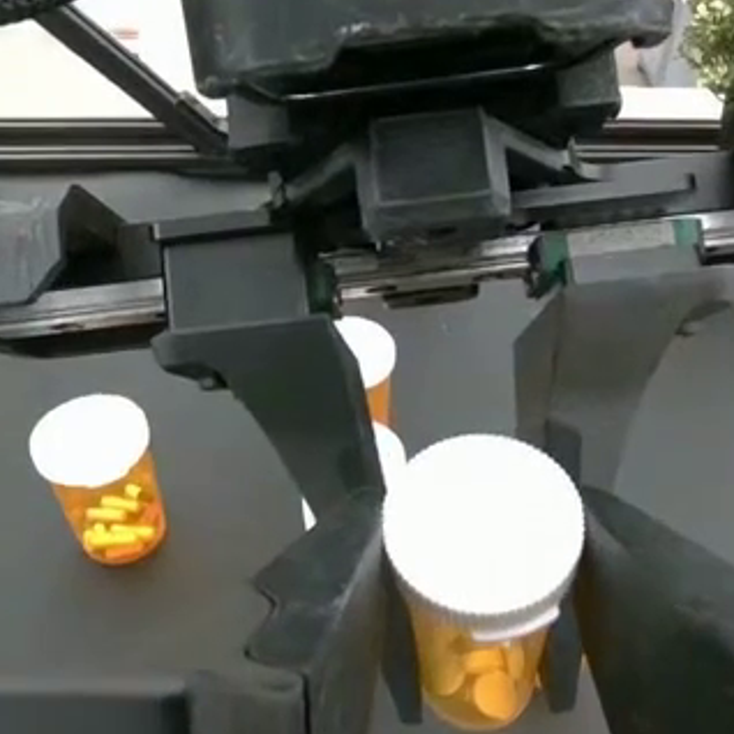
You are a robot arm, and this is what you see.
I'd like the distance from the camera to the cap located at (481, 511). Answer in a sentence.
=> It's roughly 9.5 centimetres from the lens.
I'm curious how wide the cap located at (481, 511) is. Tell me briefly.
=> Just about 2.5 centimetres.
